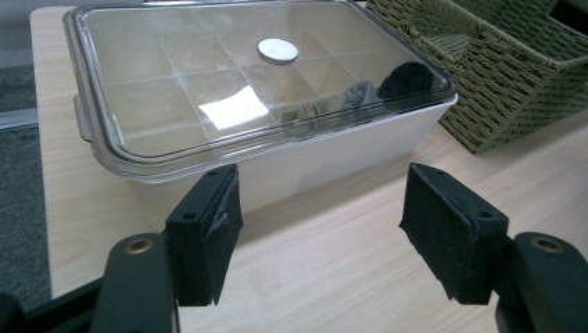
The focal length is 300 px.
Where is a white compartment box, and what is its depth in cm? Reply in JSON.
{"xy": [193, 106], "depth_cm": 24.3}
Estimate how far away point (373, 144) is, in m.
0.26
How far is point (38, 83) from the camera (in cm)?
29.1
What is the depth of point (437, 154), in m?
0.34
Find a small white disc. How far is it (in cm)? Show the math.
Location: (278, 52)
Opposite edges: (260, 52), (297, 52)
Span in the image = 297 - 260 = 37 px
Real span ≈ 3.3 cm
Depth = focal length · real span / span in the image = 300 · 3.3 / 37 = 26.8 cm
